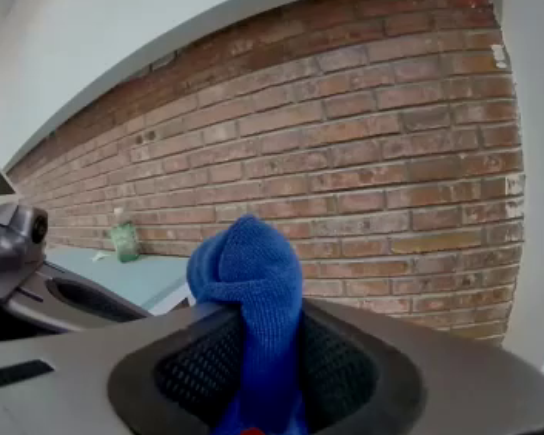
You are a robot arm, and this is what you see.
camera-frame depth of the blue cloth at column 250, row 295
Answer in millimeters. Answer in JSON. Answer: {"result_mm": 96}
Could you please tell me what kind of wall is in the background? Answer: A red brick wall
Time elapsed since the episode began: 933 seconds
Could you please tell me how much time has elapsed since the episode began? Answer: 933 seconds
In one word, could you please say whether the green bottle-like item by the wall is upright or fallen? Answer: Upright
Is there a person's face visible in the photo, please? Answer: No, there isn't.
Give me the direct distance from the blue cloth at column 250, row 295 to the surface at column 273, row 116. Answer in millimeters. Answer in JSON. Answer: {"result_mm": 566}
